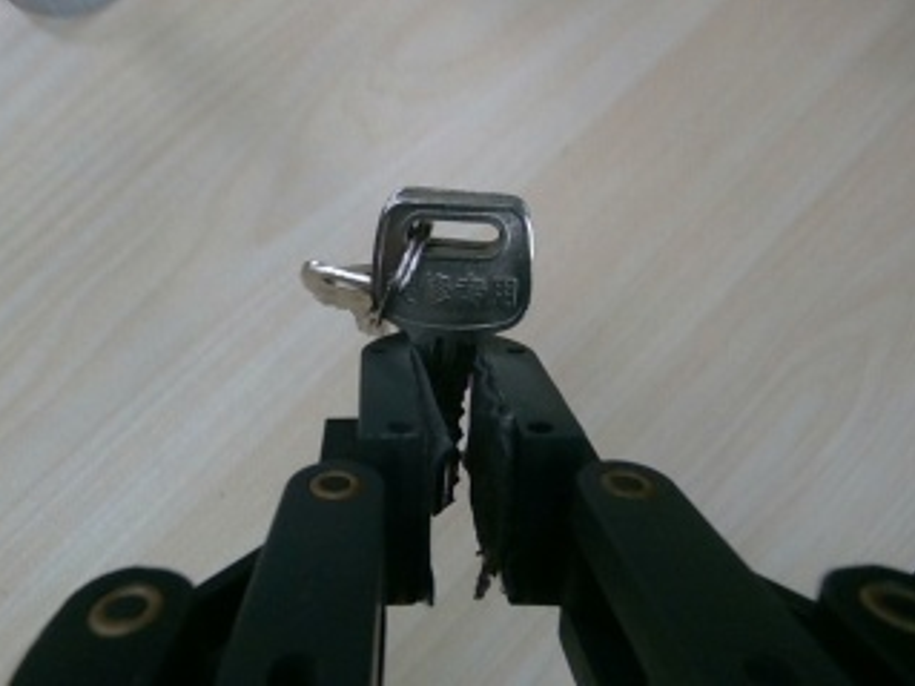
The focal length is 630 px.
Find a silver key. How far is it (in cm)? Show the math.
Location: (457, 291)
Edge pixels: (447, 334), (456, 194)
Size in the image = sqrt((456 - 447)^2 + (334 - 194)^2) = 140 px
Physical size ≈ 2.5 cm
Distance = focal length * physical size / size in the image = 630 * 2.5 / 140 = 11.2 cm
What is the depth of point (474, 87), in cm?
23.9
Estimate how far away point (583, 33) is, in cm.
24.5
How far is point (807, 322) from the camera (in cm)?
22.6
